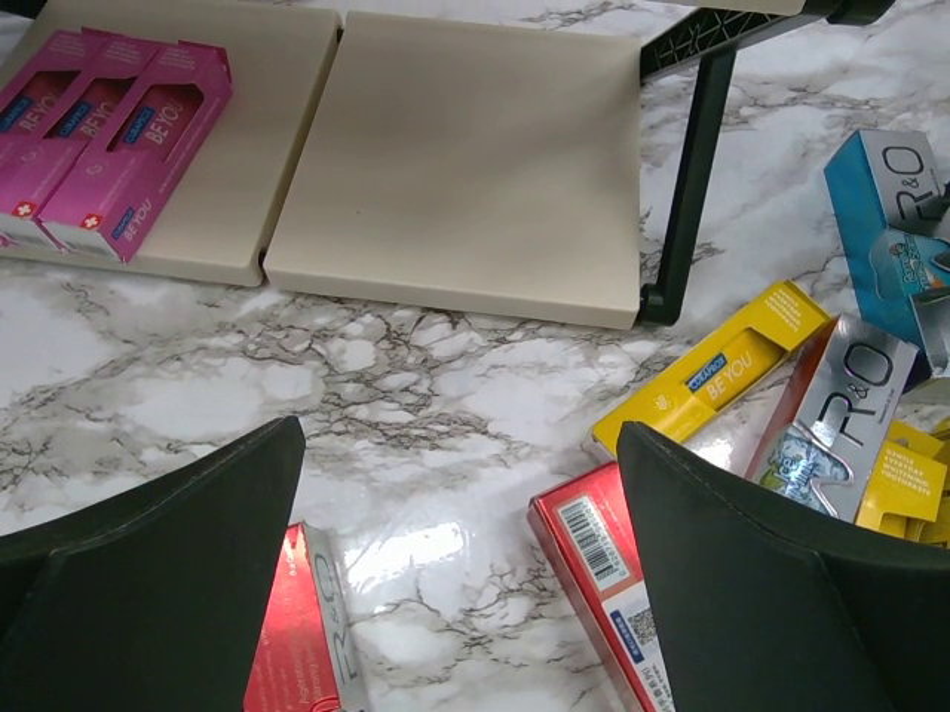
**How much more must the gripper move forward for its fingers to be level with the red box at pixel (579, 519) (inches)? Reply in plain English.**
Moving straight along its axis, the tool tip reaches the level of the red box at pixel (579, 519) after 1.7 inches.

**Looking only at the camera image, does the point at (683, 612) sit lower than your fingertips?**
Yes.

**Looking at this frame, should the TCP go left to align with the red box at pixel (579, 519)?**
No

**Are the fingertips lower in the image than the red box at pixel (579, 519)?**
No.

